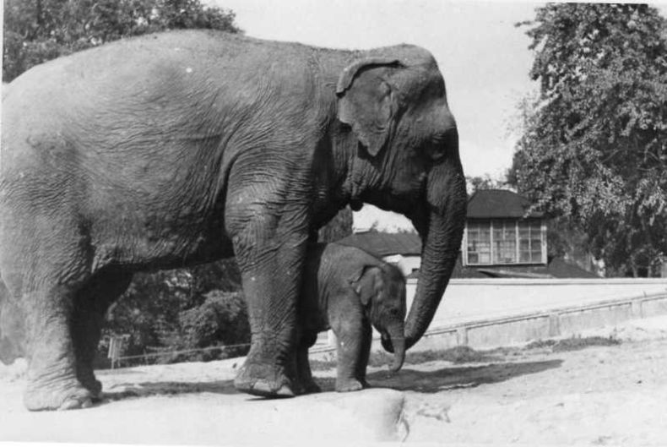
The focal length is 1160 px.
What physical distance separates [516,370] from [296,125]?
14.4 ft

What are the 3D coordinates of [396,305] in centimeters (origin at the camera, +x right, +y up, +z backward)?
(65, -84, -1188)

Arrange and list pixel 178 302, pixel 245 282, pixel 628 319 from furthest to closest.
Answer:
1. pixel 178 302
2. pixel 628 319
3. pixel 245 282

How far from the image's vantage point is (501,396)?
1184 cm

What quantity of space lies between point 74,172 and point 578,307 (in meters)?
12.2

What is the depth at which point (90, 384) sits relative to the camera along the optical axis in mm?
12578

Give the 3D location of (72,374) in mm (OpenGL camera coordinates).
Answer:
(-2655, -1535, -11734)

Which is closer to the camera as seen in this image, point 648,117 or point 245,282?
point 245,282

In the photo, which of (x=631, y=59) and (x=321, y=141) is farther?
(x=631, y=59)

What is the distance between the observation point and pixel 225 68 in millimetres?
11922

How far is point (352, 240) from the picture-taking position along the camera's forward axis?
37281 mm

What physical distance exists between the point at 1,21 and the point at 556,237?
5296cm

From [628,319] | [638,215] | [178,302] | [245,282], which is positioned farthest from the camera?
[178,302]

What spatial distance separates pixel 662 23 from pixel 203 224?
1523 cm

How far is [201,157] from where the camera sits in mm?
11781

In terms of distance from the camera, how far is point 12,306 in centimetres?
1430

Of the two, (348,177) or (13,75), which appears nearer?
(348,177)

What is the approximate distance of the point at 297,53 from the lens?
39.8ft

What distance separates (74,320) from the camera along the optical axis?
1255cm

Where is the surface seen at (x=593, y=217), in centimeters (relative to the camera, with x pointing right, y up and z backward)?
(582, 13, -2580)

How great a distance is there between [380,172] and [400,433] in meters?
2.82

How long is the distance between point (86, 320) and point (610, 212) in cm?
1501

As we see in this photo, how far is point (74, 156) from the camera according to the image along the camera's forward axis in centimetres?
1183
